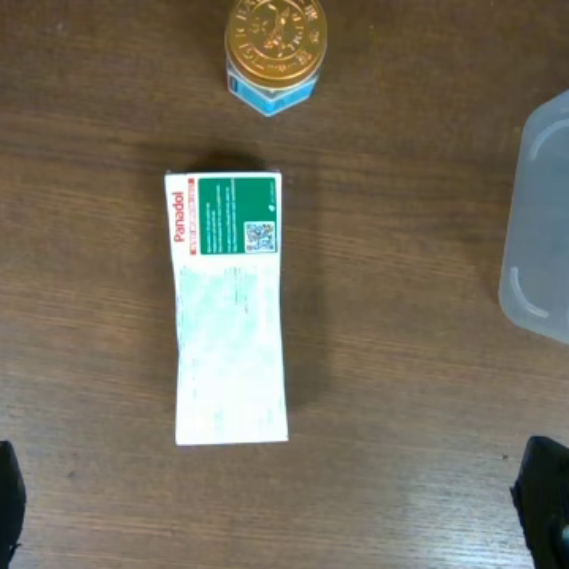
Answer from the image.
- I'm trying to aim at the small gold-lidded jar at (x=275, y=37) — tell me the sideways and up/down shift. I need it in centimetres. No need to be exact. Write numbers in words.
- right: zero centimetres, up: seven centimetres
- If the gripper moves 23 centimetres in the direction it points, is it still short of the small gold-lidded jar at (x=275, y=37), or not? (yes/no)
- no
